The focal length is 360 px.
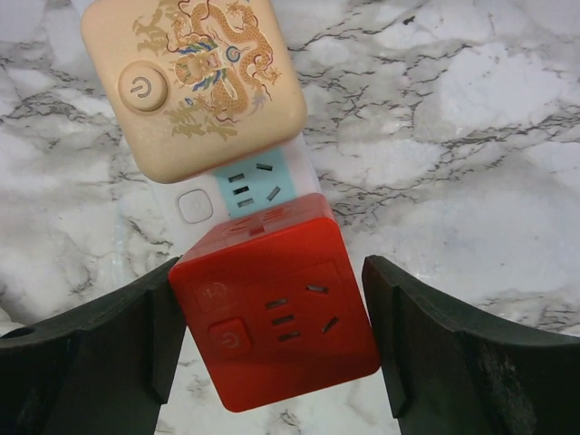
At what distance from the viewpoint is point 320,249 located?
112 mm

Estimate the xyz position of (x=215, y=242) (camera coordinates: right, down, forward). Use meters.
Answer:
(-0.029, 0.009, 0.133)

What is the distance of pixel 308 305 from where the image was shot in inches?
4.54

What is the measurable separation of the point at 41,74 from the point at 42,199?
68 mm

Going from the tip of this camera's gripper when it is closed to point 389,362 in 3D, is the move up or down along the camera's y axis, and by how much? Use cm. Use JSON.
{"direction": "down", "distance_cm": 2.6}

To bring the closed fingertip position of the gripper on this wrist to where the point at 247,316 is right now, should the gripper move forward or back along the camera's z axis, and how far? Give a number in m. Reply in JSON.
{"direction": "back", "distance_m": 0.033}

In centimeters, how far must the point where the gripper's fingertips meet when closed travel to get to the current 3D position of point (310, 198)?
3.9

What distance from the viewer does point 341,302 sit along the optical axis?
115 millimetres

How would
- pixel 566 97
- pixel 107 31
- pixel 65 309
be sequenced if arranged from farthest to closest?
1. pixel 65 309
2. pixel 566 97
3. pixel 107 31

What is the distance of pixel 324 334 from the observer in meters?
0.117

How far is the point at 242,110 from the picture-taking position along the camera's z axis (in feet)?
0.349

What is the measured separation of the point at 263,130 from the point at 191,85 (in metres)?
0.025

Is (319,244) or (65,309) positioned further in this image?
(65,309)

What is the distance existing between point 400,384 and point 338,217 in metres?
0.111

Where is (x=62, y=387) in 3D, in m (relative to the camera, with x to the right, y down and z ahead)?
(-0.043, 0.032, 0.066)

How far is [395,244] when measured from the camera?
0.204 m

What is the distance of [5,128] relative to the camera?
194 mm

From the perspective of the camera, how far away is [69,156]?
0.645 feet

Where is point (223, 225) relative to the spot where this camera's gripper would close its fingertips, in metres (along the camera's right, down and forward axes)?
(-0.030, -0.017, 0.035)

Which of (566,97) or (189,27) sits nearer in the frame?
(189,27)

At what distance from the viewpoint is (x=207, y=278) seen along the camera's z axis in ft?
0.374

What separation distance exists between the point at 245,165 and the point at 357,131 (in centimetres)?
6.4

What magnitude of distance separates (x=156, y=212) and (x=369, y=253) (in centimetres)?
12.4

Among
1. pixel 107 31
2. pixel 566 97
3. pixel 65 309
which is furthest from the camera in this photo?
pixel 65 309

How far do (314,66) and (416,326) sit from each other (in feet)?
0.479

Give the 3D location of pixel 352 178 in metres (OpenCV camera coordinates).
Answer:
(0.034, -0.022, 0.197)

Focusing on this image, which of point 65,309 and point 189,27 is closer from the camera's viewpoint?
point 189,27
